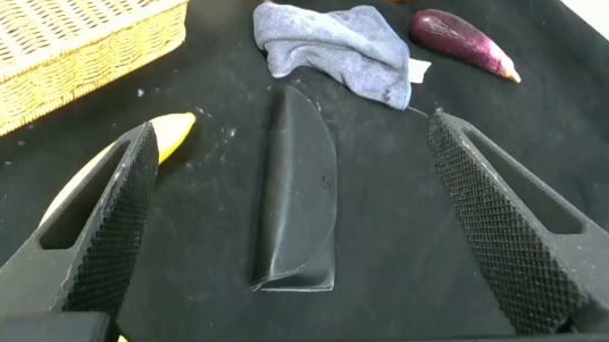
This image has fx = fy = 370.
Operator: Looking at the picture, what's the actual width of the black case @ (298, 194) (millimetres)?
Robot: Something like 61 millimetres.
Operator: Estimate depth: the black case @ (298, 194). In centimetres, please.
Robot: Somewhere near 29.5 centimetres.
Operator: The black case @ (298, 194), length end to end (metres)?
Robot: About 0.166 metres.
